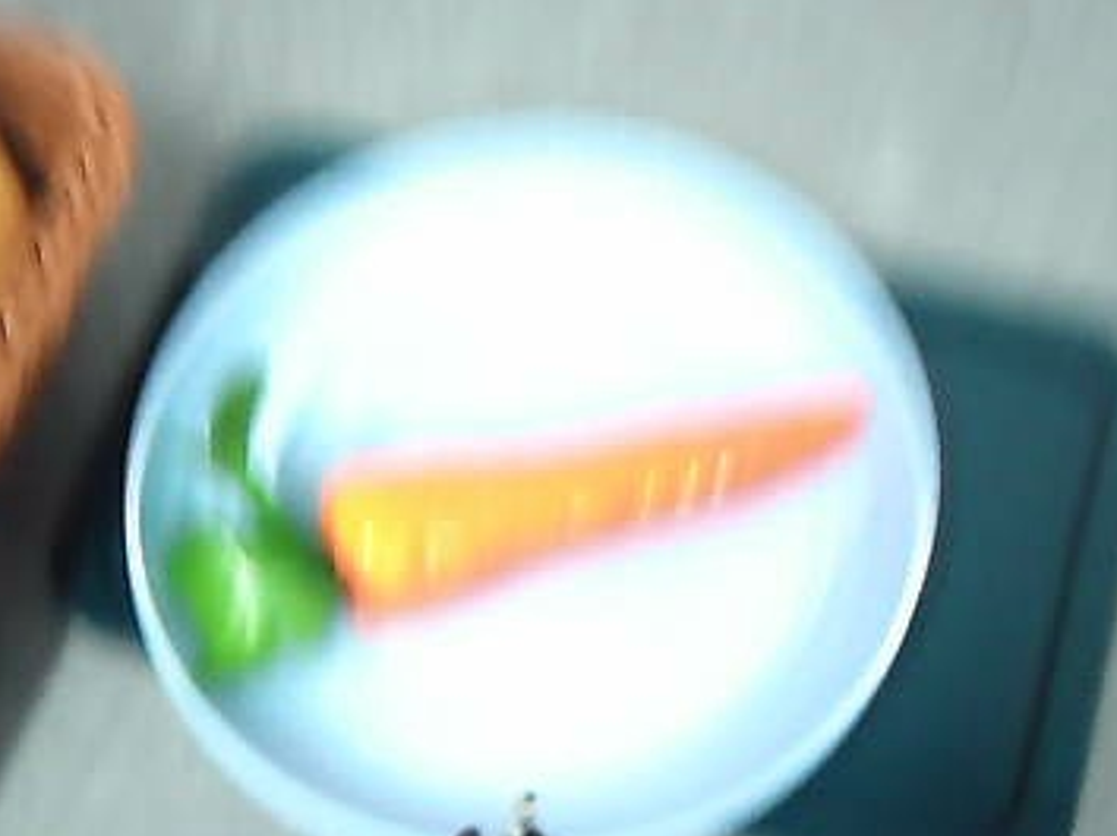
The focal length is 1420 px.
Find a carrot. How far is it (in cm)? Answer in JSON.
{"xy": [421, 531], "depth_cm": 33.0}
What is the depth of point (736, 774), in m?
0.325
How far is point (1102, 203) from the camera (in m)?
0.404
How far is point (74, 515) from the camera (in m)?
0.385
